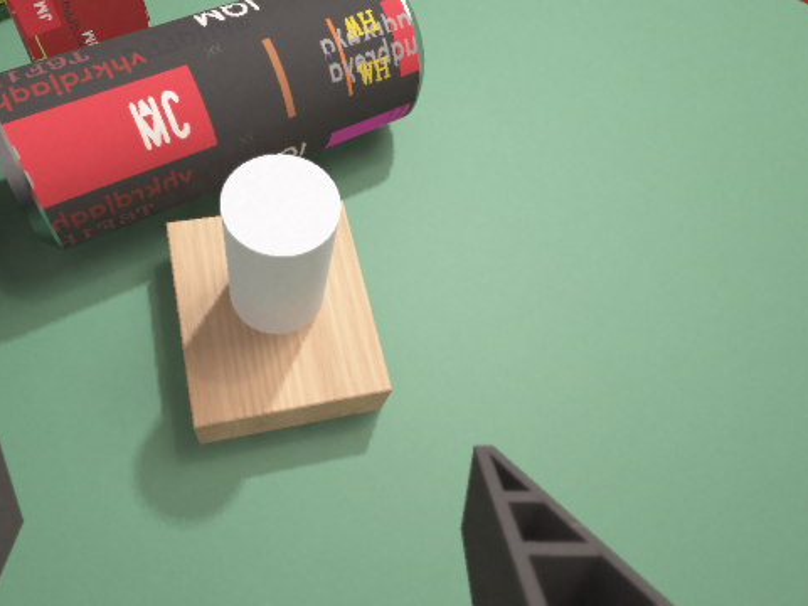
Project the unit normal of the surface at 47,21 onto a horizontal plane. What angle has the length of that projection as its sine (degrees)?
About 69 degrees
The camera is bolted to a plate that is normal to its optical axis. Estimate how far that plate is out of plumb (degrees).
About 63 degrees
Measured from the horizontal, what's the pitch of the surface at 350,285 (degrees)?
About 0 degrees
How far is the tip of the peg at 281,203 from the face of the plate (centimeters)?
About 4.7 cm
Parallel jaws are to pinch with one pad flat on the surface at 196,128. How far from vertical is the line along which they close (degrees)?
About 51 degrees
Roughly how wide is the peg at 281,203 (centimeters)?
About 2.8 cm
